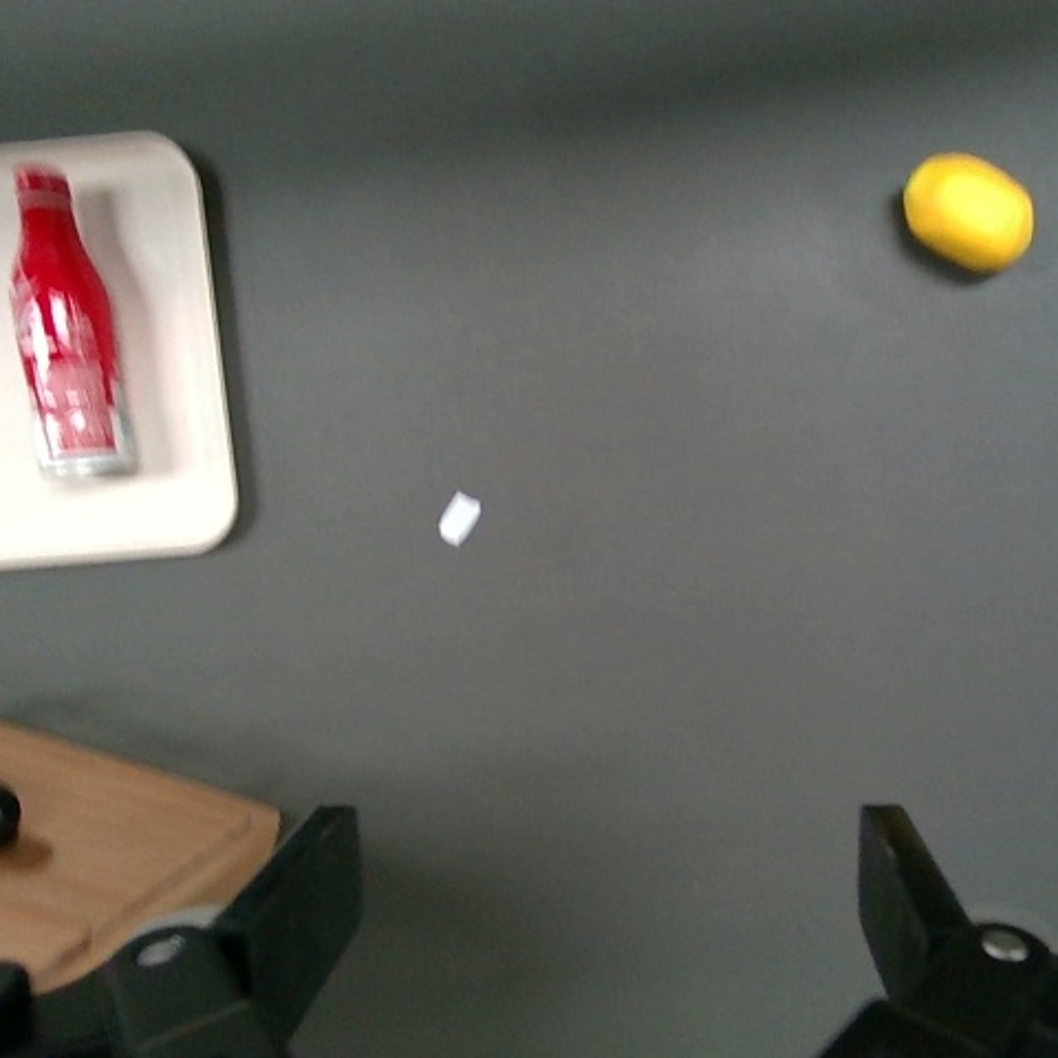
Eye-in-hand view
Prompt: Does the bottle need to move down or up in the image so that it reaches the tray at pixel (9, 516)?
A: down
B: up
Response: A

Prompt: In which horizontal direction must the bottle be translated to be centred in the frame?
A: right
B: left
Response: A

